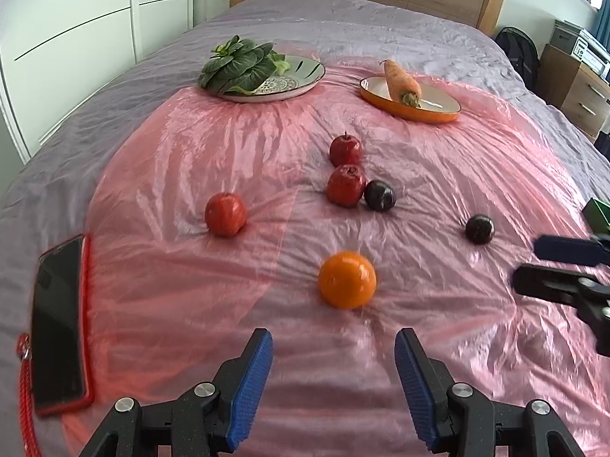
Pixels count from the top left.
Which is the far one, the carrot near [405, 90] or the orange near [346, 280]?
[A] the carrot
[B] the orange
A
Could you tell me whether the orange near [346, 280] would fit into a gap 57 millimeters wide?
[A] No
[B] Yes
B
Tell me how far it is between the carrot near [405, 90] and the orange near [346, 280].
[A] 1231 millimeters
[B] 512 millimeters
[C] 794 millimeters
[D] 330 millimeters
D
